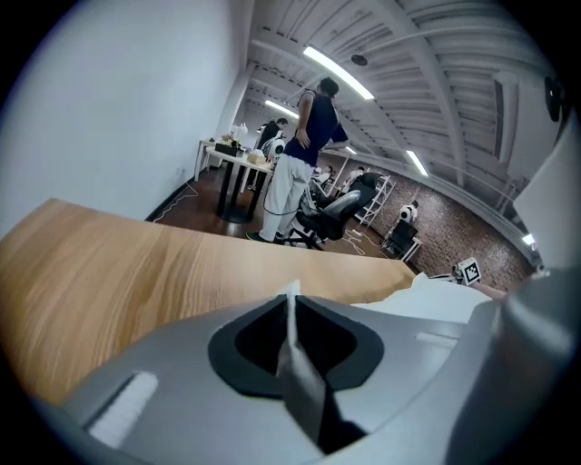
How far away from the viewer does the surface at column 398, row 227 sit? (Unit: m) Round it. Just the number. 2.74
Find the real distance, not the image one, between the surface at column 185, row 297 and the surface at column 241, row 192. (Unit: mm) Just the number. 2738
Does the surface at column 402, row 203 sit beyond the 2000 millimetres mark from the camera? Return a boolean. true
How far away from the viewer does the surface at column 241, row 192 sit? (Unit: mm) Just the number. 2592
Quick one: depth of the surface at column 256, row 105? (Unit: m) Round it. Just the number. 4.14
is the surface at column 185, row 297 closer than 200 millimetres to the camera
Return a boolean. true
